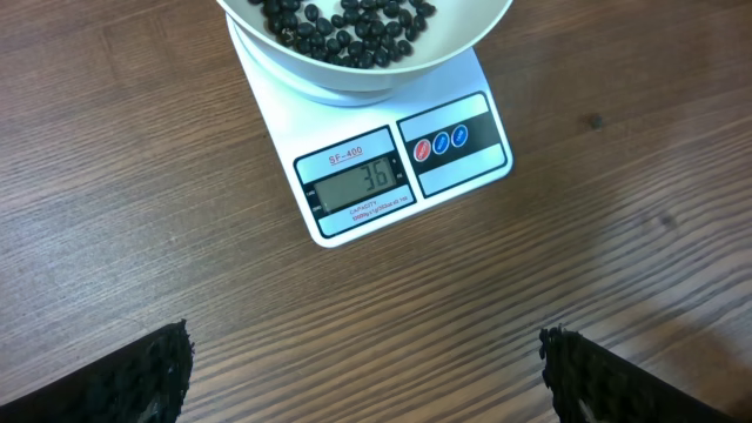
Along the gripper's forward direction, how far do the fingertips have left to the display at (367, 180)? I'd say 16.4 centimetres.
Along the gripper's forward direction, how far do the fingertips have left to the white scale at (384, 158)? I'd say 17.2 centimetres.
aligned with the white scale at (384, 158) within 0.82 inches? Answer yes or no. yes
